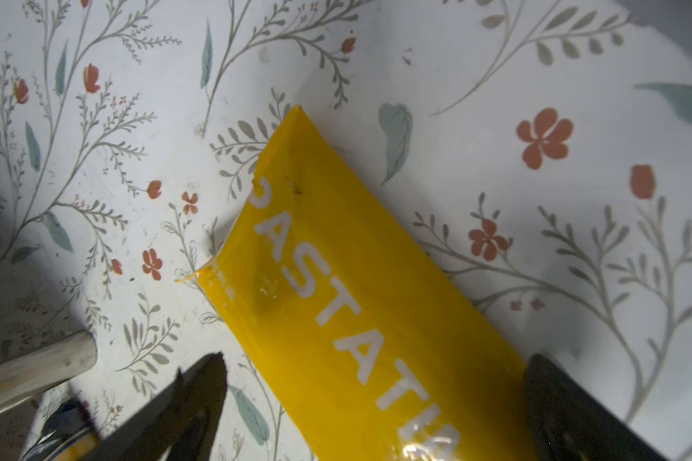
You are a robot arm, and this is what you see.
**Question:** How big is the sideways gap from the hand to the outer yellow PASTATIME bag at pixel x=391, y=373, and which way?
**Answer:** 0.6 centimeters right

